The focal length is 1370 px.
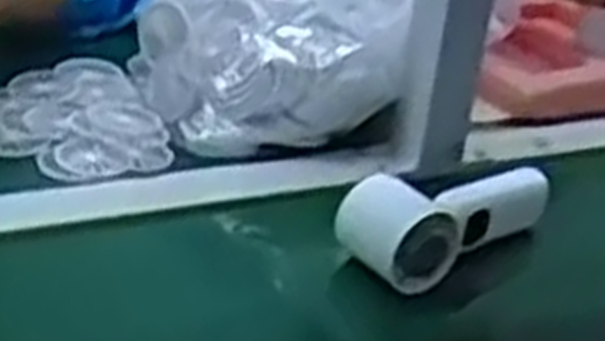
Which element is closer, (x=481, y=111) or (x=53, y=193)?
(x=53, y=193)

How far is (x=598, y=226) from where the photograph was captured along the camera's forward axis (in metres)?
1.05

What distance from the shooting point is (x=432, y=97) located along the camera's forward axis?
927mm

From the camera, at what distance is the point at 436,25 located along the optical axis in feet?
2.97

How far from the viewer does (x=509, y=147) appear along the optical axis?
1.01 metres

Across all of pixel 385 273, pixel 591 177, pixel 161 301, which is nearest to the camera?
pixel 385 273

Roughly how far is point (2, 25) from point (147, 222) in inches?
9.14

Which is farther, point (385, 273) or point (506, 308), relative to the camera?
point (506, 308)

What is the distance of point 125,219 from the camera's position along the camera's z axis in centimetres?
88.9

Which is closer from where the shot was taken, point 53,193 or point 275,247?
point 53,193

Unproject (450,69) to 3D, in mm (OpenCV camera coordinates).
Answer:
(98, -68, 920)

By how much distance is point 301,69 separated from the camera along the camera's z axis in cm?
93.2

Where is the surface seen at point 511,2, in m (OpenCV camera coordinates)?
(0.162, -0.131, 1.079)

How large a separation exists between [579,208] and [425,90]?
193 millimetres

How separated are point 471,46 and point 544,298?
0.825 ft

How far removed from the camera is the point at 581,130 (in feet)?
3.45

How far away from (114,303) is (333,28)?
0.814 ft

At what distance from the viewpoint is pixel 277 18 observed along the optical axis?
3.137ft

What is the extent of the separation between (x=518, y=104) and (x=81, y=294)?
15.12 inches

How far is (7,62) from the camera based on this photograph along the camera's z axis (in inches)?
41.06

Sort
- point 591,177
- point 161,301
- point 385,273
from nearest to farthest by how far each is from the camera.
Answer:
point 385,273 → point 161,301 → point 591,177

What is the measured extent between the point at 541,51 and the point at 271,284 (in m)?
0.32

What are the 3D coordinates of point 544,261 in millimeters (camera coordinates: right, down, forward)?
(186, 70, 1071)
